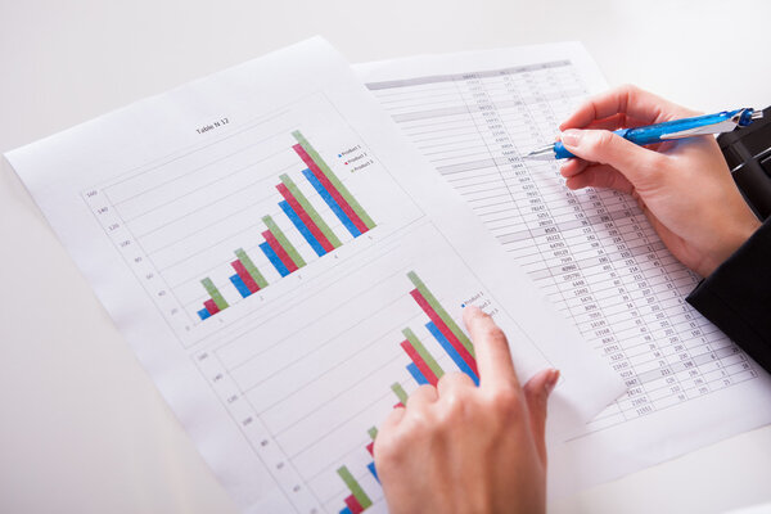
how big is the blue pen lengthwise
=> 138 millimeters
What distance separates the blue pen from the camera?
=> 359 millimeters
